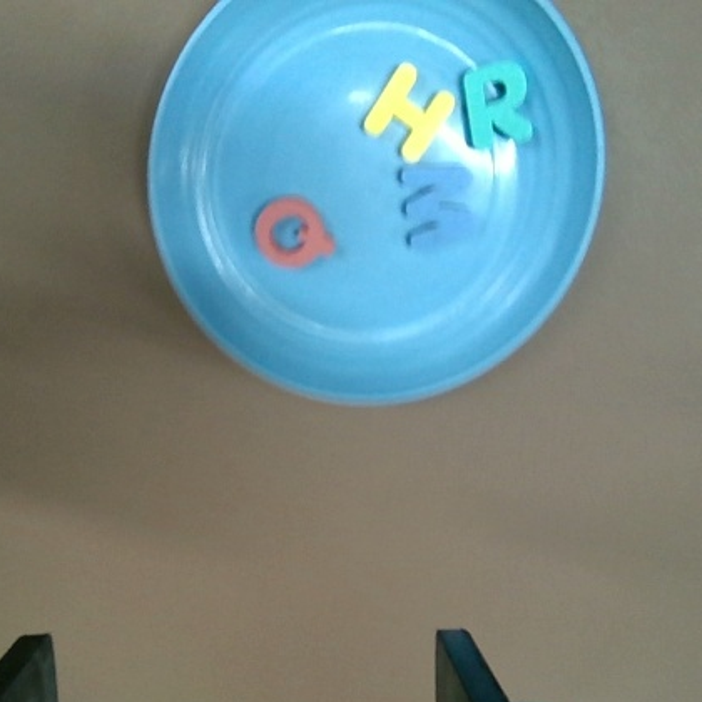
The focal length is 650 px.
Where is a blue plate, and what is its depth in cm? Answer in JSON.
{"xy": [376, 171], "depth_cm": 29.7}
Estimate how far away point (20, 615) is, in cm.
43.3
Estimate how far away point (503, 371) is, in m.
0.336
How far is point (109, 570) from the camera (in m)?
0.411
